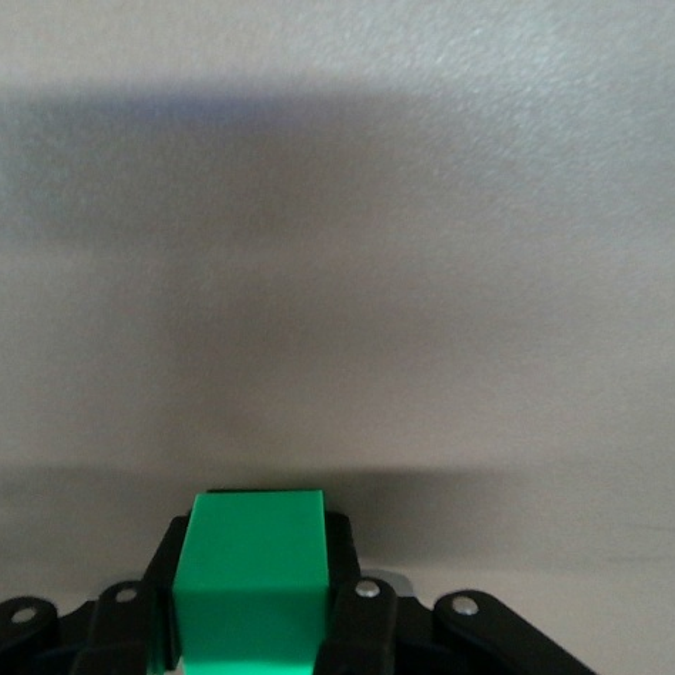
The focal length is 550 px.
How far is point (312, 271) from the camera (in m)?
0.125
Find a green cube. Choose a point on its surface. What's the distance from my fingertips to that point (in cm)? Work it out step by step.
Where the fingertips would meet: pixel (260, 544), depth ~ 16.4 cm
Green cube: pixel (251, 587), depth ~ 11.7 cm
Ahead = object depth - fingertip depth = 11.7 - 16.4 = -4.7 cm
Right of the fingertips ~ 0.1 cm
Down from the fingertips ~ -0.8 cm
Straight-line distance = sqrt(ahead**2 + right**2 + down**2) = sqrt((-4.7)**2 + 0.1**2 + (-0.8)**2) = 4.8 cm
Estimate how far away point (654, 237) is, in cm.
11.8
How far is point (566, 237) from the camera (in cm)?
11.9
